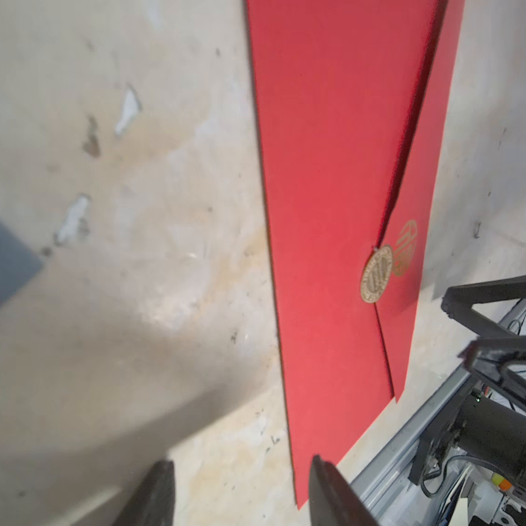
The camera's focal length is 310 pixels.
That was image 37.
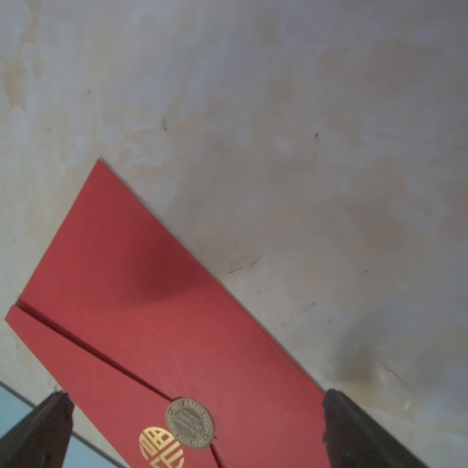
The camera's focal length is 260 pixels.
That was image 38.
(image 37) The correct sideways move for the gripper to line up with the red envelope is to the right.
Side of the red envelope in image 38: left.
